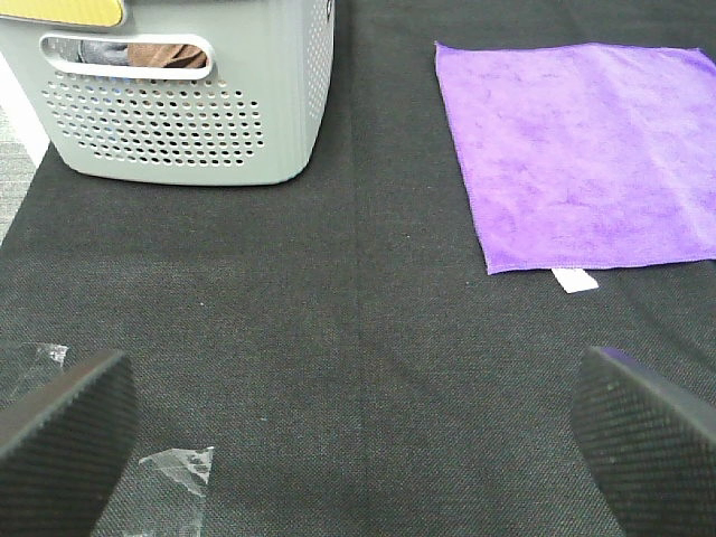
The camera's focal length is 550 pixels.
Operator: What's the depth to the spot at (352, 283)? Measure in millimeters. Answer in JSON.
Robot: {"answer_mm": 424}
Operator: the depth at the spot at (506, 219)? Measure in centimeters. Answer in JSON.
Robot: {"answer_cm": 46.5}
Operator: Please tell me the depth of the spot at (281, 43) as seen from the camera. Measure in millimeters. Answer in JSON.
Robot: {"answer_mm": 379}
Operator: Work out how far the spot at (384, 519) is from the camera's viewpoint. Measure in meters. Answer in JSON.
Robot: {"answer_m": 0.318}
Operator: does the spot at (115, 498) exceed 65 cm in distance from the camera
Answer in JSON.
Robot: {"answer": false}
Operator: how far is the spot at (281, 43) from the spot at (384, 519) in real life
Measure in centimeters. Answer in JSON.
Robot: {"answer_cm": 30.9}
